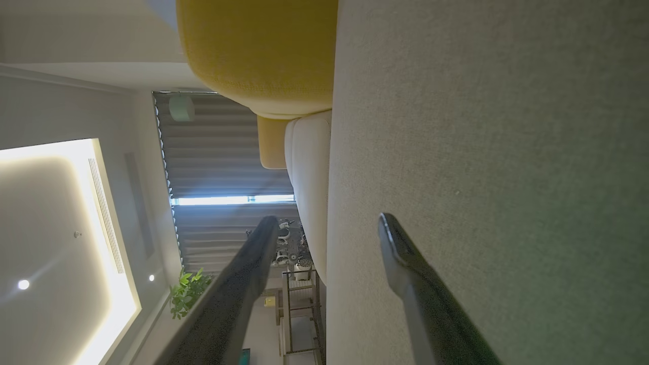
i need the depth for the green plant @ column 187, row 291
About 335 cm from the camera.
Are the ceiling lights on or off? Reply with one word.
On
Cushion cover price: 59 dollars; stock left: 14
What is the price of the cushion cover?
The cushion cover costs 59 dollars.
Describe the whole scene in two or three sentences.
The view is turned on its side and shows a room with a large pale fabric surface, like a sofa, close to the camera with a yellow cushion on it. Behind it are grey curtains with a thin bright gap, a leafy green plant and a ceiling with glowing lights. Two dark gripper fingers reach in from the edge of the picture.
please estimate depth for pixel column 165, row 63
Around 160 cm.
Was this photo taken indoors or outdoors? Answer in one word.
Indoors
How far back from the lens is the lit ceiling panel @ column 56, row 244?
Roughly 219 cm from the viewpoint.
what depth is pixel column 56, row 288 at
It's roughly 217 cm from the lens.
